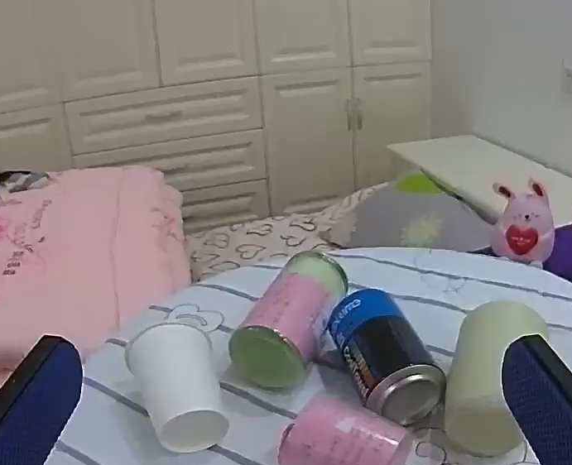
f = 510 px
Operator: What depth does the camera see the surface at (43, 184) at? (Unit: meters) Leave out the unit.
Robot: 1.35
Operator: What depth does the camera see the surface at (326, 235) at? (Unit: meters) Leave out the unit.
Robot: 1.61
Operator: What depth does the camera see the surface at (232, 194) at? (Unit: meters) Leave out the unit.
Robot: 2.11
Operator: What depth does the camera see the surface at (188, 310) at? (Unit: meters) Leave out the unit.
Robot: 0.52
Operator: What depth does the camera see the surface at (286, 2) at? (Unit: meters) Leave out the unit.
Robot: 1.87
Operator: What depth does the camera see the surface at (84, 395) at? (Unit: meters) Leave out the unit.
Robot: 0.41
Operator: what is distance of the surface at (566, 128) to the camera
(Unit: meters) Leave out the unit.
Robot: 1.41
